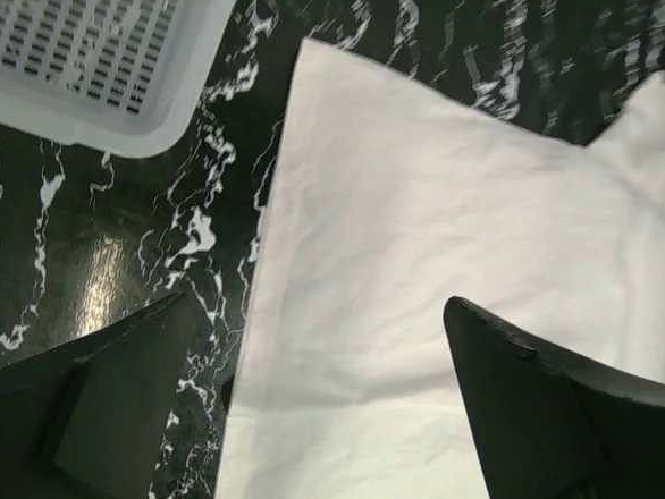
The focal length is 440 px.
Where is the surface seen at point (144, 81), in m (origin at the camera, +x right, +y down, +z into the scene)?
(-0.160, -0.143, 0.370)

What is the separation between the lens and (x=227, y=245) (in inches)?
15.84

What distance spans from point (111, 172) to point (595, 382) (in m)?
0.385

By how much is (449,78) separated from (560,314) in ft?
0.981

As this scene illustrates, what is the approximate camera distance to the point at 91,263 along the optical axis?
0.368 meters

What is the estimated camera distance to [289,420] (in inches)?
16.89

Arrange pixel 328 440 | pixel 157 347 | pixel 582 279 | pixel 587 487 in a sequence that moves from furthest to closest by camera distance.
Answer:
pixel 582 279, pixel 328 440, pixel 157 347, pixel 587 487

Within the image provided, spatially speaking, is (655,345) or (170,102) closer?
(170,102)

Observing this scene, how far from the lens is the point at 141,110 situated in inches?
14.46

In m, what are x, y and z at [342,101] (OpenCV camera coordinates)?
(0.009, -0.144, 0.430)

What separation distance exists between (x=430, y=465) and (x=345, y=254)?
25.1cm

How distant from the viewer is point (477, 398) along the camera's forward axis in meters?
0.120

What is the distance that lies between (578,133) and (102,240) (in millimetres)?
523

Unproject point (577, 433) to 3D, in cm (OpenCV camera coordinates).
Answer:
(4.0, 3.0, 7.3)

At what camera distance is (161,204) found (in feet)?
1.258

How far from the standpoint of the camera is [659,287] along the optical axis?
1.863 ft

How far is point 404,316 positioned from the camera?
460mm

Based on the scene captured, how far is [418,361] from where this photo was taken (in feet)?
1.533

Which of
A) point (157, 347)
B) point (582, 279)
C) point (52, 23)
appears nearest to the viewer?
point (157, 347)

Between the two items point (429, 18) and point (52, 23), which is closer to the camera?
point (52, 23)

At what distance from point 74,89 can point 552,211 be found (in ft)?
1.637

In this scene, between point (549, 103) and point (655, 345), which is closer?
point (549, 103)

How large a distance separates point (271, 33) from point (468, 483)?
0.509m
